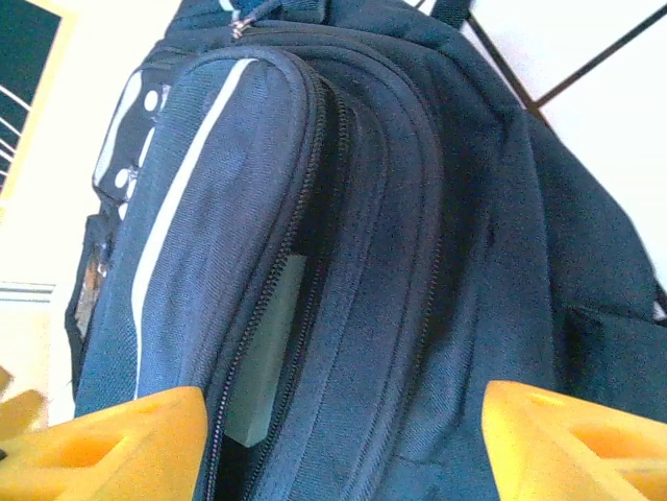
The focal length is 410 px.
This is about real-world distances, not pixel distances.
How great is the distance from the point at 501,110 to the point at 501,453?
133 mm

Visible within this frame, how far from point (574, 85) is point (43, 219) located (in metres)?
0.721

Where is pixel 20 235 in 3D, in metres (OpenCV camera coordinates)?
(-0.501, -0.031, 0.652)

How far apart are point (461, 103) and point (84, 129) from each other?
50.9cm

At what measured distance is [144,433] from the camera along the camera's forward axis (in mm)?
69

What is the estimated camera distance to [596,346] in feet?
0.457

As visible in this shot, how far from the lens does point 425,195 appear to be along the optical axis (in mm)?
134

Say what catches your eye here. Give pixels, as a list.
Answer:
- large navy-blue fabric backpack [417, 209]

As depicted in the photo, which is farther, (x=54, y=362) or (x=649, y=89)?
(x=54, y=362)

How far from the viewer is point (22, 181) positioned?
0.561m

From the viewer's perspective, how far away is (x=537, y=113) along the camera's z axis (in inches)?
7.06

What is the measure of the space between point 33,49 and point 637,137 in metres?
0.527

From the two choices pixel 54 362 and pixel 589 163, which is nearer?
pixel 589 163

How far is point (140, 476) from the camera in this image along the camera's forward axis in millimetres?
65

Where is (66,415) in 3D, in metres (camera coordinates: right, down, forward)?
(-0.398, 0.239, 0.607)

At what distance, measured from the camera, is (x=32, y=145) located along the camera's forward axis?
51.6 centimetres

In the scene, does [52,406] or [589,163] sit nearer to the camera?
[589,163]

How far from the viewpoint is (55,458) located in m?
0.067
